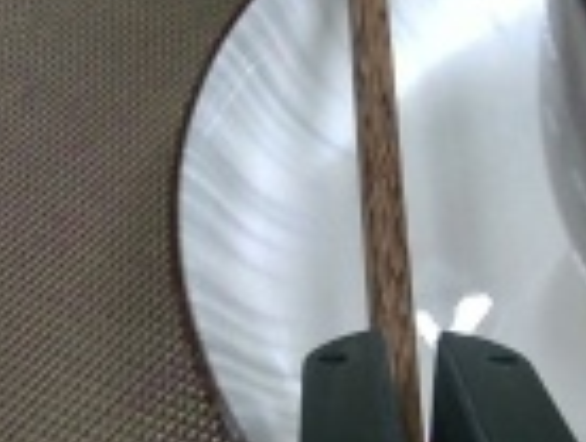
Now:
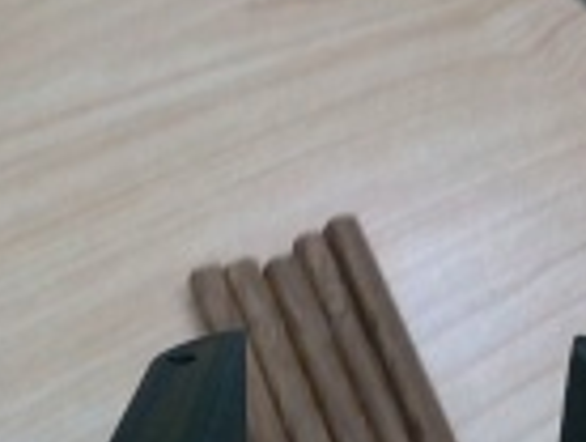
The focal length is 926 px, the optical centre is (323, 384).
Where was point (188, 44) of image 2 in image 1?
out of view
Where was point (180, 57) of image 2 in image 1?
out of view
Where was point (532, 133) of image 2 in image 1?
out of view
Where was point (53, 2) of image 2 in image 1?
out of view
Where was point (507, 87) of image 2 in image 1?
out of view
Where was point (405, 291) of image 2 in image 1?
out of view
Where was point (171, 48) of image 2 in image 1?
out of view
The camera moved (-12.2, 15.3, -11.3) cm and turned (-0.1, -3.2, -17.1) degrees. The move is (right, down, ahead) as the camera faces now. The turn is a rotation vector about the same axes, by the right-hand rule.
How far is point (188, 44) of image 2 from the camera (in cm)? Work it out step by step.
In image 1: out of view, so can't triangulate
Estimated depth ≈ 21.6 cm
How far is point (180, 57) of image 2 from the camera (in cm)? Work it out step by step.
In image 1: out of view, so can't triangulate
Estimated depth ≈ 21.3 cm
